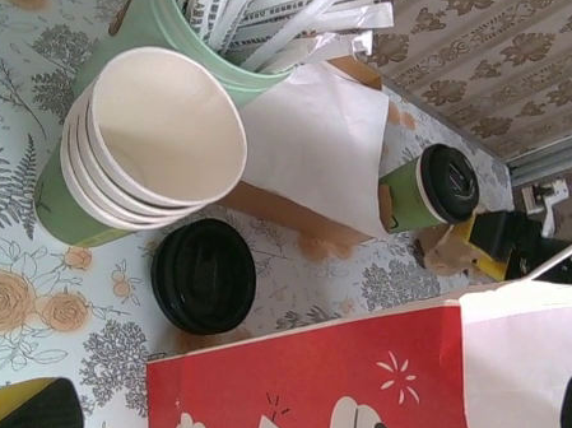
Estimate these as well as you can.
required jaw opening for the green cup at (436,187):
0.095 m.
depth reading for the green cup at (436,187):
0.502 m.
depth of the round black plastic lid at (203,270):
0.400 m.
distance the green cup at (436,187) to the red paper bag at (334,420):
0.319 m.
